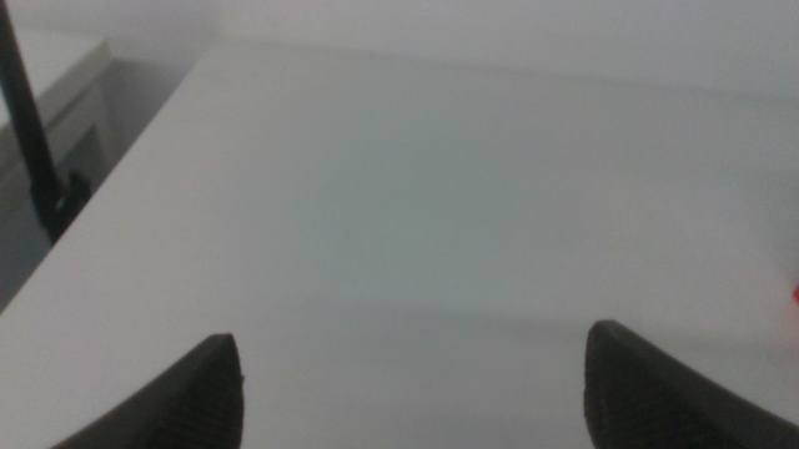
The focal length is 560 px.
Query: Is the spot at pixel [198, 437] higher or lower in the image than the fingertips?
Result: Lower
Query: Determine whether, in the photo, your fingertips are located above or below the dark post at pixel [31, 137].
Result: Below
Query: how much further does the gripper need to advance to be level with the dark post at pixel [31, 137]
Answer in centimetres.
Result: Approx. 29.5 cm
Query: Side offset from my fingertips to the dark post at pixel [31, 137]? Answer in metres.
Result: Left 0.263 m
